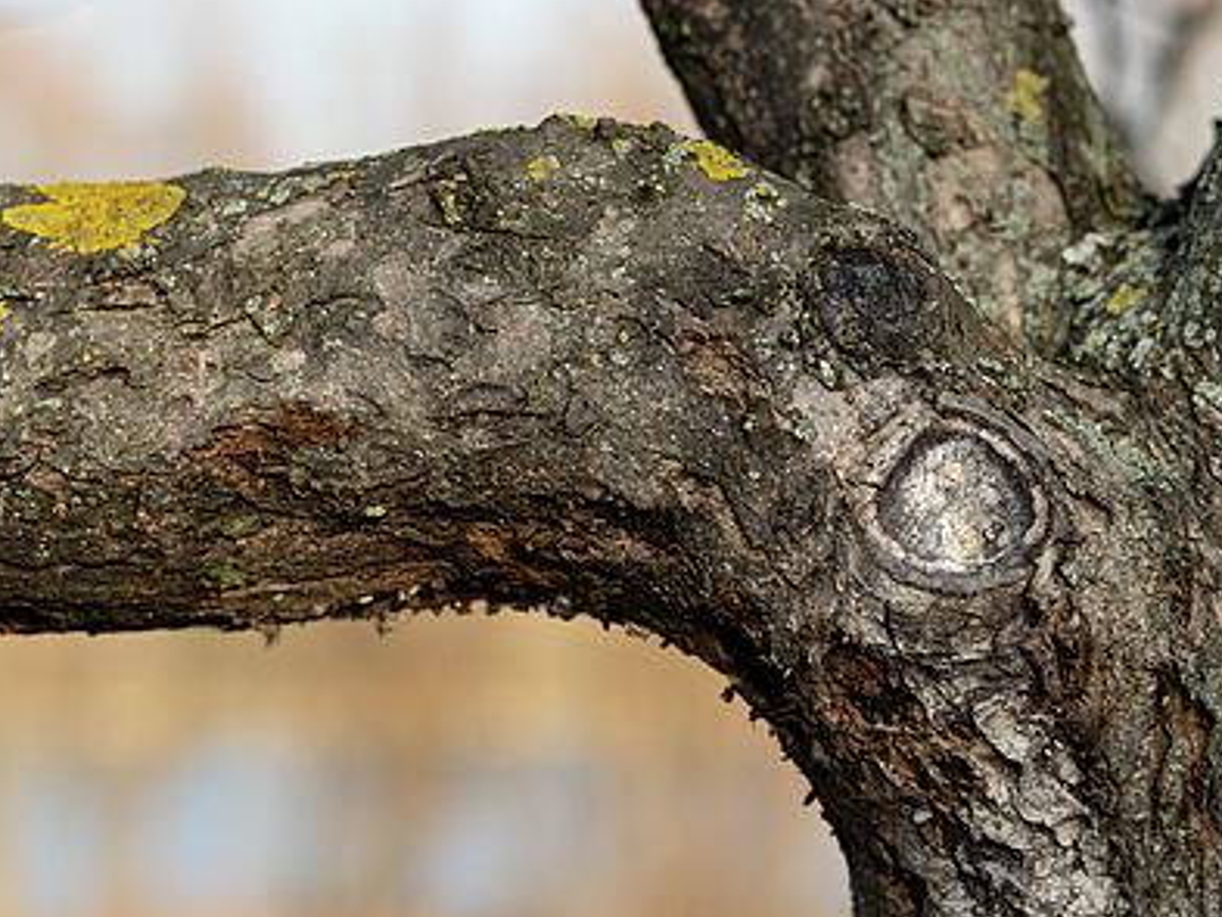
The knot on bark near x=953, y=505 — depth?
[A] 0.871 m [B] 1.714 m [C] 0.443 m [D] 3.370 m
C
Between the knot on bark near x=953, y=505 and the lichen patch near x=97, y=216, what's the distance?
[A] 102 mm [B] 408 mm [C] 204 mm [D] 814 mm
C
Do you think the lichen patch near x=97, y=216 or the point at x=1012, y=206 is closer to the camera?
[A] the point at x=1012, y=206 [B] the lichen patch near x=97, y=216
B
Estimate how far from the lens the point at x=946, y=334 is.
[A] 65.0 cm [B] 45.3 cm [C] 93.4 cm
B
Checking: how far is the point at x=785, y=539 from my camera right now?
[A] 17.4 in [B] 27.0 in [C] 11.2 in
A
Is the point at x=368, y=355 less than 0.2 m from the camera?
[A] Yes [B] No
B
